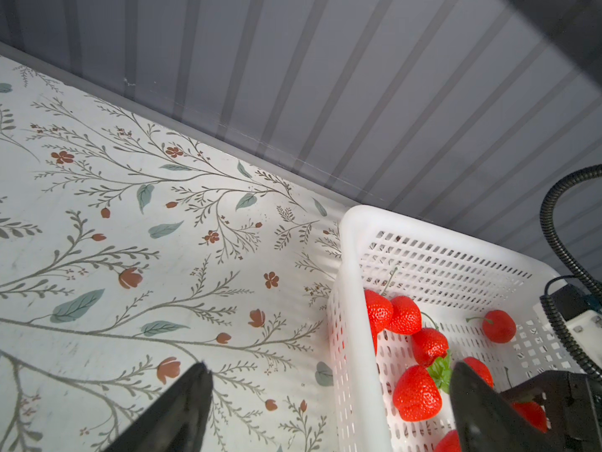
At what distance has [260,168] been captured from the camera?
1.229 ft

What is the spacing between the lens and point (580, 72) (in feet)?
0.93

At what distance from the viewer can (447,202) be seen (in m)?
0.44

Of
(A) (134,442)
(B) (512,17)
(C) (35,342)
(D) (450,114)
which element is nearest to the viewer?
(A) (134,442)

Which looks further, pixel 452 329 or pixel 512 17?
pixel 452 329

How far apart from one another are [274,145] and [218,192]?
0.12 meters

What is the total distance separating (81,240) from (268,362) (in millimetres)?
174

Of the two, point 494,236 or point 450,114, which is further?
point 494,236

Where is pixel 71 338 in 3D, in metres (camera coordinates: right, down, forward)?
(-0.150, 0.069, 0.204)

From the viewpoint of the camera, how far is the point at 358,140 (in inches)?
14.84

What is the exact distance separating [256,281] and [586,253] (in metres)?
0.63

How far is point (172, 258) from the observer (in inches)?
10.26

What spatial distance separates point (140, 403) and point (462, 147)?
0.42 meters

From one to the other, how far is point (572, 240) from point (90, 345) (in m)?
0.69

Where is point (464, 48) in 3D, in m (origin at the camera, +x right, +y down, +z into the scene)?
(0.177, -0.180, 0.284)

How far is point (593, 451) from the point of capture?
0.627ft

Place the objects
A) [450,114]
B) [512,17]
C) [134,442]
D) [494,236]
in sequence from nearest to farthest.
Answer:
[134,442]
[512,17]
[450,114]
[494,236]

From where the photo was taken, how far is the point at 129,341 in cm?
21.5

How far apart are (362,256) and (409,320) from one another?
0.08 metres

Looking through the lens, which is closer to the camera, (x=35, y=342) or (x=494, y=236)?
(x=35, y=342)

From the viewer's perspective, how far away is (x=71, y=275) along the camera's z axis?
22.4 centimetres

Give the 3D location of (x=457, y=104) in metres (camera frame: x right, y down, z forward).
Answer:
(0.194, -0.140, 0.326)

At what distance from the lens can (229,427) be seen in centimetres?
21.0
